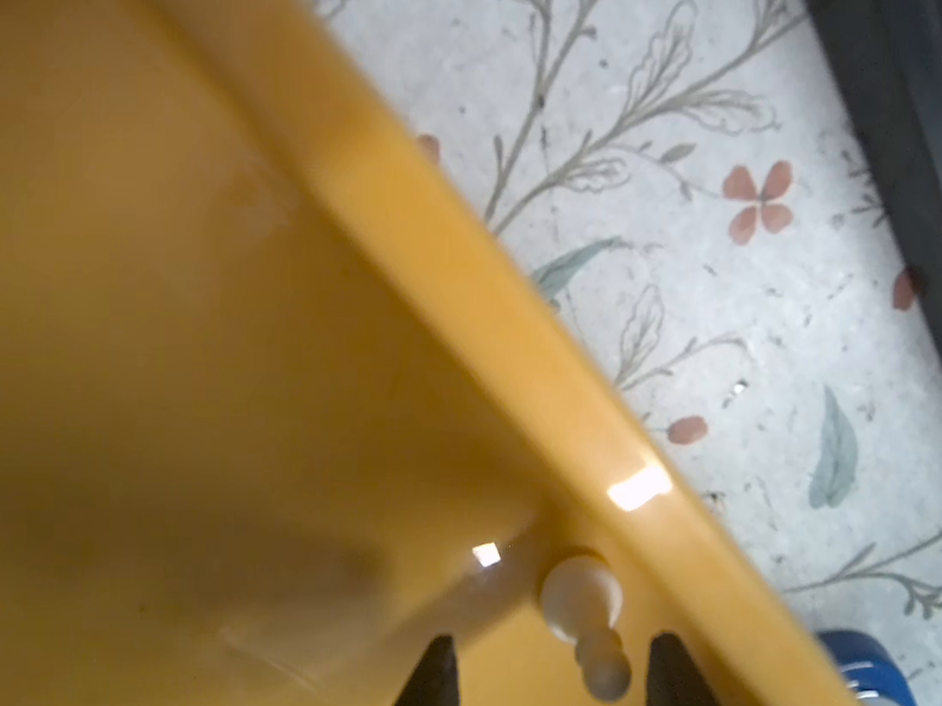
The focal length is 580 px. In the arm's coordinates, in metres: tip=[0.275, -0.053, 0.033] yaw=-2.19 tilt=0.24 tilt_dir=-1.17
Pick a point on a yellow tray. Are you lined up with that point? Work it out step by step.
Yellow tray: pixel (151, 378)
Where the gripper would land: (538, 622)
Gap right in the picture: about -0.060 m
Gap up in the picture: about 0.044 m
Picture right, in the arm's axes = (cos(yaw), sin(yaw)) = (cos(-2.19), sin(-2.19)) = (-0.580, -0.814)
Picture up, in the arm's axes = (-sin(yaw), cos(yaw)) = (0.814, -0.580)
Move = gap right * picture right + gap up * picture up = -0.060 * (-0.580, -0.814) + 0.044 * (0.814, -0.580) = (0.071, 0.023) m
Target = tip + move = (0.275, -0.053) + (0.071, 0.023) = (0.346, -0.030) m
Length of the move = sqrt(0.071^2 + 0.023^2) = 0.075 m
Lined up (within 0.02 m)? 0.075 >= 0.02, so no
